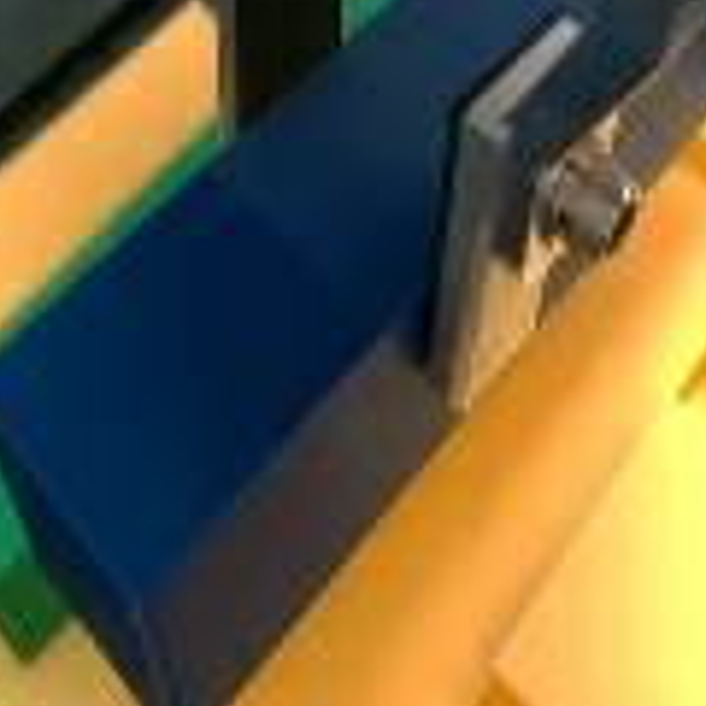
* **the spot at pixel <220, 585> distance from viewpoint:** 12 centimetres
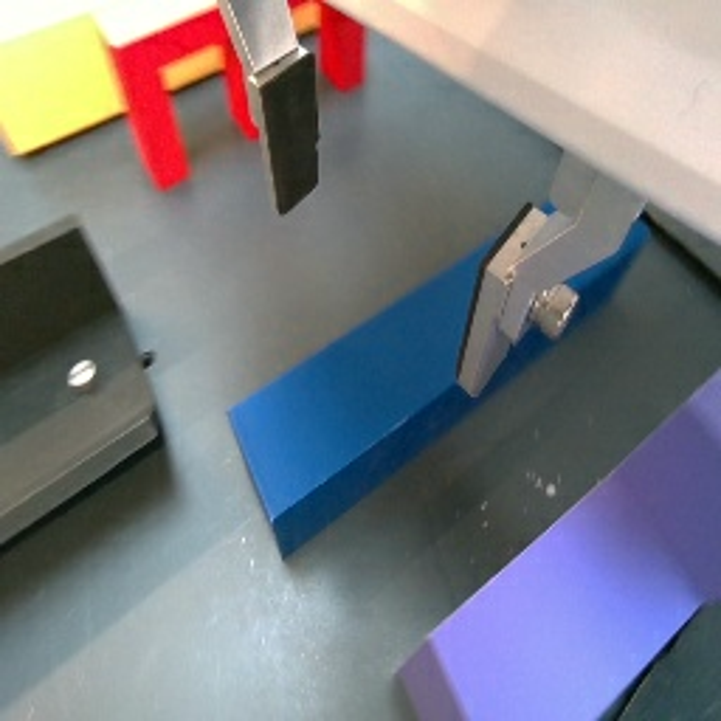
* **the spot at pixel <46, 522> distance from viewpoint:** 18 centimetres
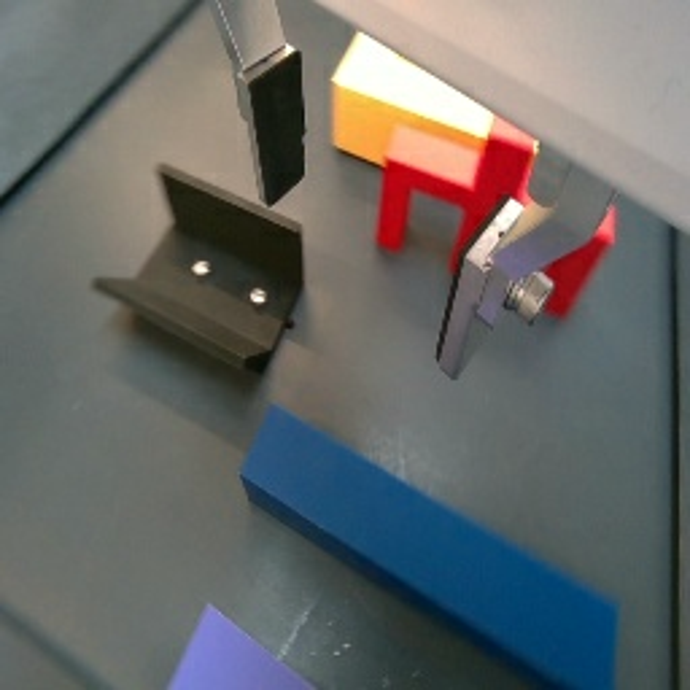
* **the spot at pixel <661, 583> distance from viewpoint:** 25 centimetres
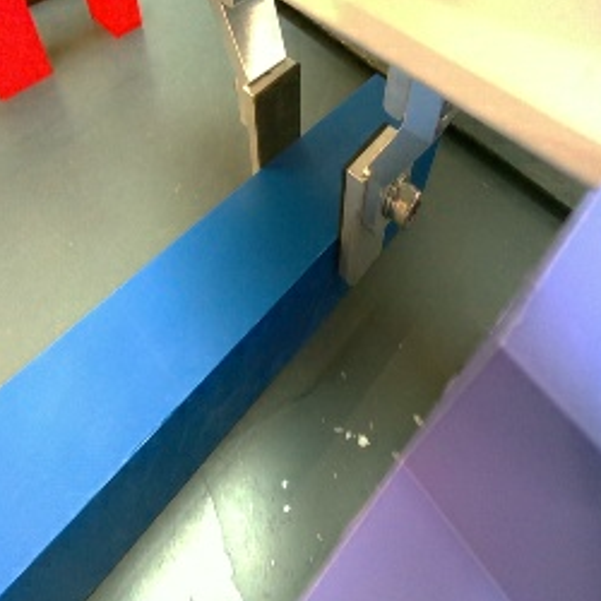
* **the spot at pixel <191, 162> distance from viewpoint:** 19 centimetres
